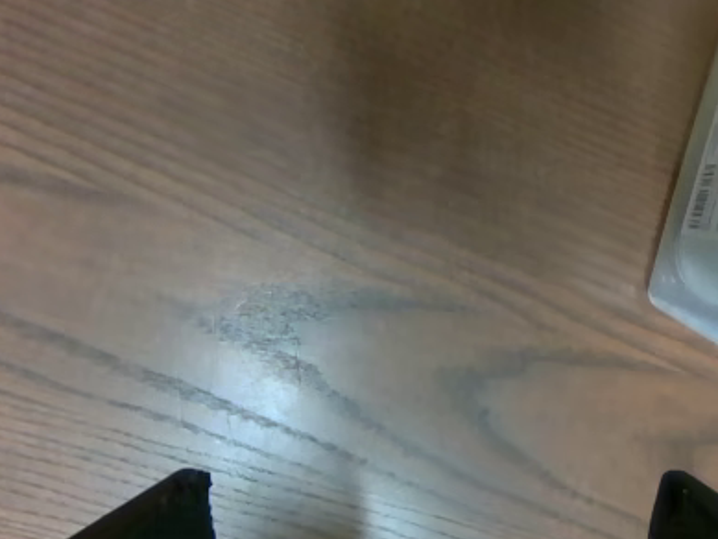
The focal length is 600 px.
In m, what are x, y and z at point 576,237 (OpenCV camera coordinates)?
(0.096, -0.014, 0.257)

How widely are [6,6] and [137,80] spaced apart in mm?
54

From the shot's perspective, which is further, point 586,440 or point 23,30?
point 586,440

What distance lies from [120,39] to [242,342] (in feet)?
0.426

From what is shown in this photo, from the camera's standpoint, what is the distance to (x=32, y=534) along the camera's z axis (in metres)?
0.277

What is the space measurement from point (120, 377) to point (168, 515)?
0.197m

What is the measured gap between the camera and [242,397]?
0.879ft

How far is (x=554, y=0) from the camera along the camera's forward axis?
0.244m

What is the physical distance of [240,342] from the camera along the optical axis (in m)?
0.265

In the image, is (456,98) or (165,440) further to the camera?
(165,440)

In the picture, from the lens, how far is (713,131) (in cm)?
22.4

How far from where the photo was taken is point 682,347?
0.864ft

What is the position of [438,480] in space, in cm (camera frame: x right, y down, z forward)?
(3.7, 9.8, 27.3)

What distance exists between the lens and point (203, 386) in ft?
0.877

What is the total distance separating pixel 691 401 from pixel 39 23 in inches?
12.67

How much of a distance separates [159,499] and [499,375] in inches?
8.03

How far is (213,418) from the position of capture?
26.9 cm

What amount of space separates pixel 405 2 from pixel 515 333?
14.7cm

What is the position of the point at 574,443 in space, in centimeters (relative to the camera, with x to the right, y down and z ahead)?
(10.2, 8.2, 27.0)

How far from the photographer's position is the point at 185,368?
266 millimetres
